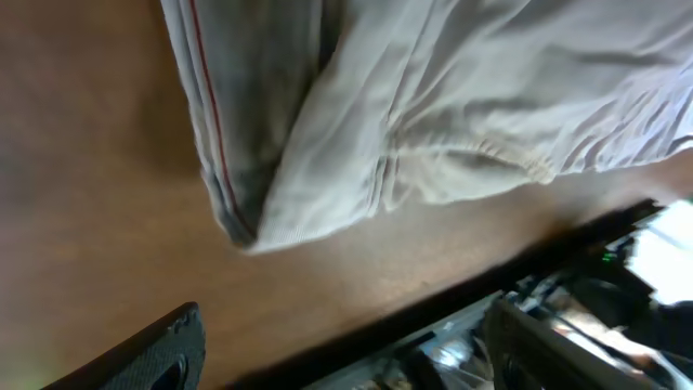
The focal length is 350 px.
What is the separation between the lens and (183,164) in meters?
0.106

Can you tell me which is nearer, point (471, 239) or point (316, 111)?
point (316, 111)

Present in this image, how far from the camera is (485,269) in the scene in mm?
313

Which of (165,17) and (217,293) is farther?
(217,293)

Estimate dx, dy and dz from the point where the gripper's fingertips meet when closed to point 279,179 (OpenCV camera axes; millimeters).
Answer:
(-19, -39, 10)

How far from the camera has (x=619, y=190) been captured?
0.366 meters

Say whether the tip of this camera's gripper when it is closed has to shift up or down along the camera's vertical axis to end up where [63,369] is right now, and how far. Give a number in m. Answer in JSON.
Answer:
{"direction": "down", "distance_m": 0.035}

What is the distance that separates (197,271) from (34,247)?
0.169 ft

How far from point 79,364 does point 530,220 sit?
30.3 cm

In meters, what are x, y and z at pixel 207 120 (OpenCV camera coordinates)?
(-0.039, -0.021, 0.097)

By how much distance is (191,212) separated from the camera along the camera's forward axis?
0.119 meters

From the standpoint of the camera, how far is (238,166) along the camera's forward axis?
0.107 meters

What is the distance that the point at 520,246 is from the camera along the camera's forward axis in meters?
0.321

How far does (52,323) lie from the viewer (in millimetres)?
120

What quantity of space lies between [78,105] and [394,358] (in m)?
0.269

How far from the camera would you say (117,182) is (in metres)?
0.099

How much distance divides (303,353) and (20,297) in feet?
0.550

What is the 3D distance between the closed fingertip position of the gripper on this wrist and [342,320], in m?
0.148

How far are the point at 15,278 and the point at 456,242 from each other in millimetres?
222

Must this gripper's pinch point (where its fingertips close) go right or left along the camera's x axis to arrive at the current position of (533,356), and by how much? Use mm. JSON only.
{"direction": "right", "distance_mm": 40}

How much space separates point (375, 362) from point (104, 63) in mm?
258

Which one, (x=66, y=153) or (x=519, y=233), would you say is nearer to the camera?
(x=66, y=153)

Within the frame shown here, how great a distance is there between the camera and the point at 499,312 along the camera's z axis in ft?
0.289

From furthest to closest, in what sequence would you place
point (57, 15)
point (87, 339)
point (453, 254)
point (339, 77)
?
point (453, 254) → point (87, 339) → point (339, 77) → point (57, 15)

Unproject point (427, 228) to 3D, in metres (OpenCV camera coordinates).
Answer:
(0.047, 0.019, 0.208)

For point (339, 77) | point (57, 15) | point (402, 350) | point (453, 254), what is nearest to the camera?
point (57, 15)

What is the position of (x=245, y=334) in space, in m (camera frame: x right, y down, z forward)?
(-0.054, 0.073, 0.185)
